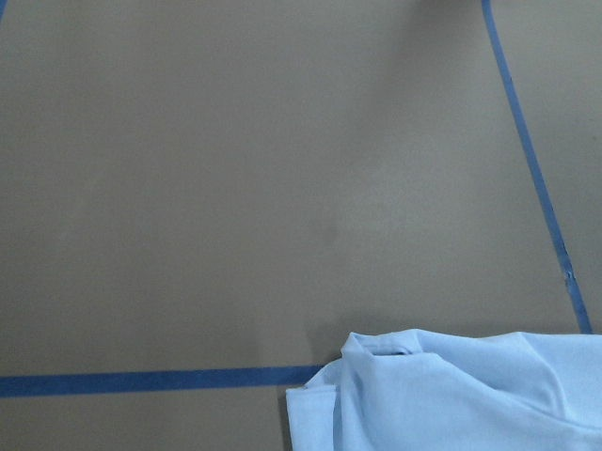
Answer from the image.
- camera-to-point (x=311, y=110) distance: 32.9 centimetres
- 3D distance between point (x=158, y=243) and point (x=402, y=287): 15.8 centimetres
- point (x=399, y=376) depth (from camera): 24.8 centimetres
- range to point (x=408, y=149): 33.5 centimetres
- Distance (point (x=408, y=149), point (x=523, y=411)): 19.2 centimetres
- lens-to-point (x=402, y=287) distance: 29.0 centimetres
